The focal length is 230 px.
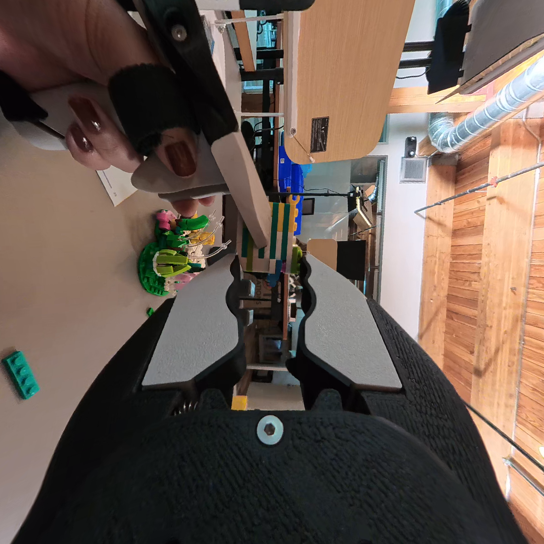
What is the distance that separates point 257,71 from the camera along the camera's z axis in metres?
0.693

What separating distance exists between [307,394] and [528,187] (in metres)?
3.595

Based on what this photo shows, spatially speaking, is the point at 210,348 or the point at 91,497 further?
the point at 210,348

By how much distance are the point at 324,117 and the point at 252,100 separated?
8.755 ft

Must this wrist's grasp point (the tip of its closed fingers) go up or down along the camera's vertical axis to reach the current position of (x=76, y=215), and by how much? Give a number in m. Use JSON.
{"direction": "up", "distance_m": 0.037}

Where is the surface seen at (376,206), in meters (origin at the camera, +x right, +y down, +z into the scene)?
(1.836, -1.148, 4.014)

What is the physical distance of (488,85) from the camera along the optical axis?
231.8cm

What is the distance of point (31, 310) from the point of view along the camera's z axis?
15.1 centimetres

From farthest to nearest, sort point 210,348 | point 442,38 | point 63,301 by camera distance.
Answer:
point 442,38 > point 63,301 > point 210,348

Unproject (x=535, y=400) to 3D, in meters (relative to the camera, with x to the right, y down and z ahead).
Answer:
(2.752, 1.339, 2.383)

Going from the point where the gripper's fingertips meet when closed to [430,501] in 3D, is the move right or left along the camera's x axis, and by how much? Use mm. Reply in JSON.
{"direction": "right", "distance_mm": 29}

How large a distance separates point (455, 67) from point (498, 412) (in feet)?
11.750

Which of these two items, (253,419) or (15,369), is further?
(15,369)

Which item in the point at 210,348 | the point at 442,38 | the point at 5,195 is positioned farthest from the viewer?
the point at 442,38

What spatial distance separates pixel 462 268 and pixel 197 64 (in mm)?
4396

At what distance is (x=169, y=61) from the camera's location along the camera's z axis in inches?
3.74

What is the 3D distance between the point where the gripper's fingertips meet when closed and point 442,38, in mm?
920

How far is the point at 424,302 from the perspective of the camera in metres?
3.776

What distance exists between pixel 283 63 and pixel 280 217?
467 mm

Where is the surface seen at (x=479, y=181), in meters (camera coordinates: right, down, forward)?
(2.854, -1.239, 3.135)

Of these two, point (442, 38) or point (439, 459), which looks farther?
point (442, 38)

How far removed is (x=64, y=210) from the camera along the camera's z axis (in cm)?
17.1

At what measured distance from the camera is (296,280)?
2.398m

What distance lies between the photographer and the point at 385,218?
381.4cm

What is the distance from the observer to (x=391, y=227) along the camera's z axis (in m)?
3.811

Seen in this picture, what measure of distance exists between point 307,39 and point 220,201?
0.337m

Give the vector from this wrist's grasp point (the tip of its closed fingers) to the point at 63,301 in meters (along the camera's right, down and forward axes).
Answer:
(-0.157, 0.031, 0.028)
